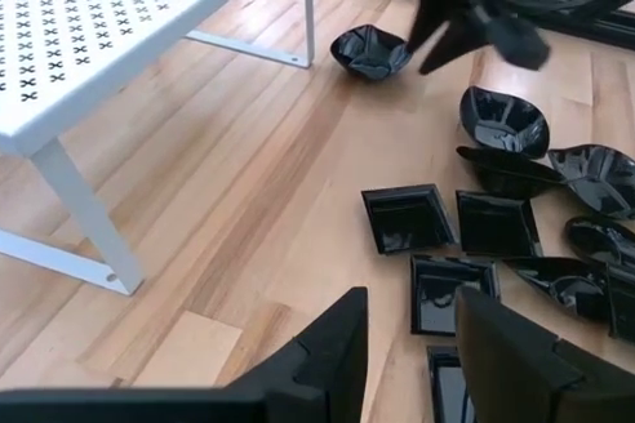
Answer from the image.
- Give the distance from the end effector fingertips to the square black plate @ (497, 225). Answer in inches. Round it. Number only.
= 9
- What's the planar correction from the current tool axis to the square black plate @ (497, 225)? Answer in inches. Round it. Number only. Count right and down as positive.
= 3, 2
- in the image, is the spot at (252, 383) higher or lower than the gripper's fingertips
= lower
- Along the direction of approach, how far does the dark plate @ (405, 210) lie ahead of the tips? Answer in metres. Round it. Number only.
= 0.22
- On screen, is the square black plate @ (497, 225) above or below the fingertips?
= above
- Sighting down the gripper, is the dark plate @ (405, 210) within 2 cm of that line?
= no
